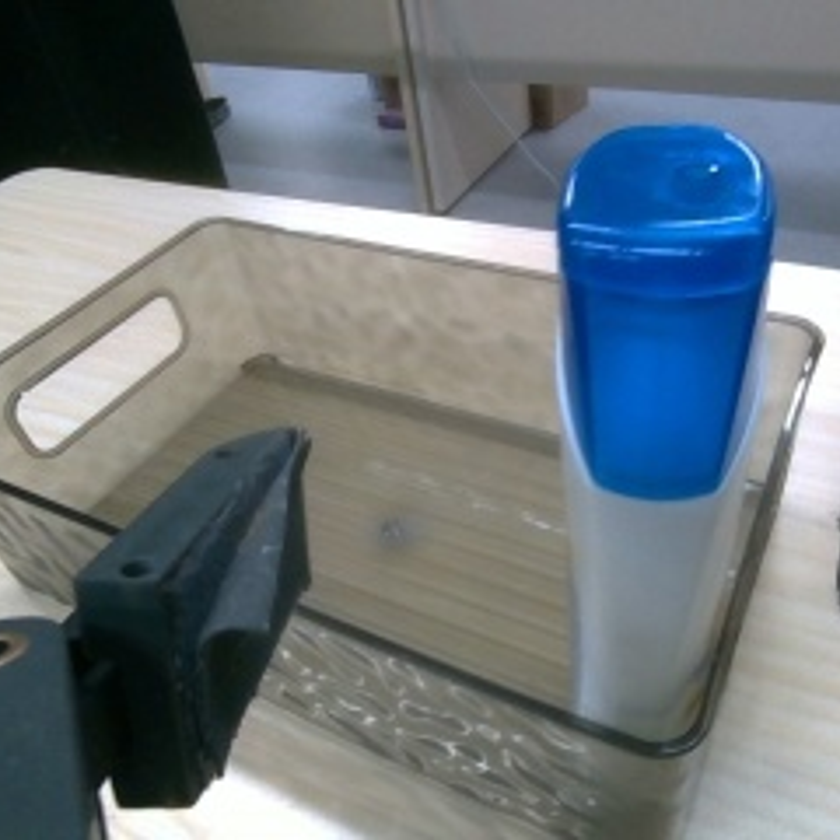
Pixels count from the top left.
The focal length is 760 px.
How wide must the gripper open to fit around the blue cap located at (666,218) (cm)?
~2.7 cm.
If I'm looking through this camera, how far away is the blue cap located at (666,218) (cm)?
~10.3 cm.
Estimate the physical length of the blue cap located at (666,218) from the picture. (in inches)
~2.3 in.
